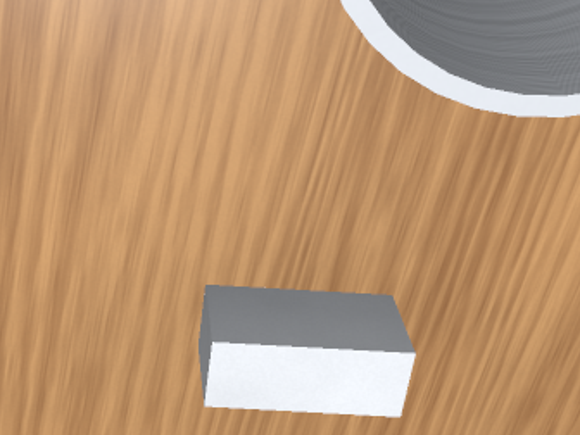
[request] Determine whether the block at (304, 351) is positioned at a distance of less than 11 centimeters from the camera. True or false?
[reply] False
[request] Can you see whether the surface at (394, 37) or the surface at (56, 427) is farther from the camera?
[reply] The surface at (56, 427) sits farther back.
[request] Calculate the distance from the block at (304, 351) to the surface at (56, 427). [cm]
[reply] Just about 7.6 centimeters.
[request] Quick one: the surface at (432, 401) or the surface at (116, 88), which is farther out from the camera?
[reply] Looks like the surface at (432, 401).
[request] How distant is the surface at (394, 37) from the surface at (116, 88)? [cm]
[reply] I get 10.8 centimeters.
